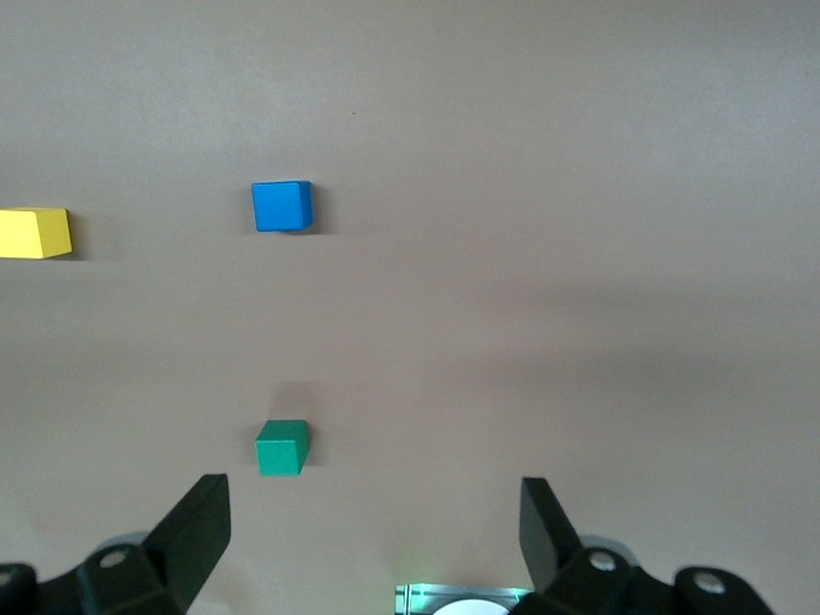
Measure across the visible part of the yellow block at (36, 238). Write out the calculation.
Real span: about 5.4 cm
Edges: (36, 208), (36, 259)
Span in the image = 259 - 208 = 51 px
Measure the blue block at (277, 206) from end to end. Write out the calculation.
Real span: about 6.1 cm
Edges: (253, 208), (312, 204)
Span in the image = sqrt((312 - 253)^2 + (208 - 204)^2) = 59 px
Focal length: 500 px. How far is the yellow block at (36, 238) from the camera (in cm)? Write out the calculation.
Distance from the camera = focal length * real span / span in the image = 500 * 5.4 / 51 = 52.9 cm
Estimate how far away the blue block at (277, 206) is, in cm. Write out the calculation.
Distance from the camera = focal length * real span / span in the image = 500 * 6.1 / 59 = 51.7 cm
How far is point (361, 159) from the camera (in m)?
0.541
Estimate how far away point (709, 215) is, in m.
0.550
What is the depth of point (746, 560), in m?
0.673
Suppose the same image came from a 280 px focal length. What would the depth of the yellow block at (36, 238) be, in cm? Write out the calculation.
Distance from the camera = focal length * real span / span in the image = 280 * 5.4 / 51 = 29.6 cm
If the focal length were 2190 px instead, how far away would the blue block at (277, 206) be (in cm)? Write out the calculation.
Distance from the camera = focal length * real span / span in the image = 2190 * 6.1 / 59 = 226.4 cm
